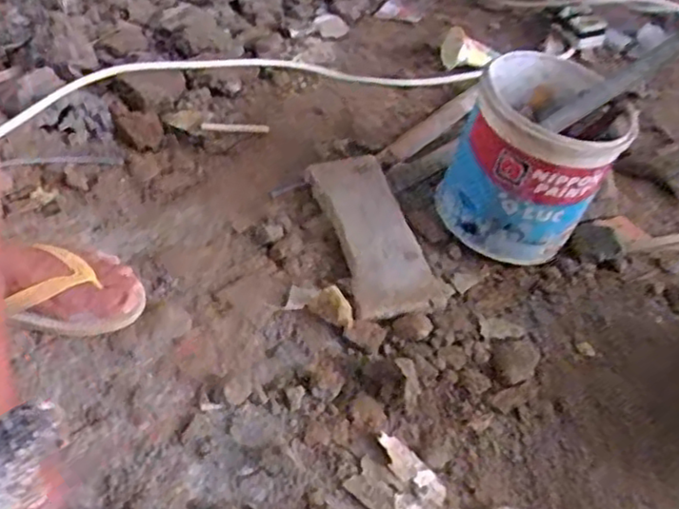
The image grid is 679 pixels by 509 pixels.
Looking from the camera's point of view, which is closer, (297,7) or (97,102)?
(97,102)

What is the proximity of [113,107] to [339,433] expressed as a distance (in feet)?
2.07

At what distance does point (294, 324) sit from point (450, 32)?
2.348 ft

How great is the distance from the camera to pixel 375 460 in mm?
628

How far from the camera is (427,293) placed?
0.79 m

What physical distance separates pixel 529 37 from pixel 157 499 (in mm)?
992

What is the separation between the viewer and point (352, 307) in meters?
0.75

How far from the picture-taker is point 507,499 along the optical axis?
2.047 feet

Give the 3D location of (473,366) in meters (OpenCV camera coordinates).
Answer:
(0.137, 0.115, 0.727)

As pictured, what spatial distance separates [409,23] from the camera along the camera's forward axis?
52.43 inches

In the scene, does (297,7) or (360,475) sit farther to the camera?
(297,7)

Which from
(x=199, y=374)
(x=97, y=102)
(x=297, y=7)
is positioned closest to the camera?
(x=199, y=374)

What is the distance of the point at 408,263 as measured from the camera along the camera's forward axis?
2.686 feet

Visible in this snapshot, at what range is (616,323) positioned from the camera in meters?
0.82

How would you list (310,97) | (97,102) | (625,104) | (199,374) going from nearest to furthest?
(199,374) → (625,104) → (97,102) → (310,97)

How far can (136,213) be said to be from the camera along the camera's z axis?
891mm

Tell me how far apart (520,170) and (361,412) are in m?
0.31

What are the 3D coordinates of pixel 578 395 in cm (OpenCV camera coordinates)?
(24.0, 14.1, 71.3)

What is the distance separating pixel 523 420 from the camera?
2.288 ft

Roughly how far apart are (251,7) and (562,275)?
818mm

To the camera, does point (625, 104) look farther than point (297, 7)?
No

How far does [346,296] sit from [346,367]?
88 mm

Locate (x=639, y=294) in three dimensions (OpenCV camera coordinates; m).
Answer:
(0.351, 0.047, 0.836)
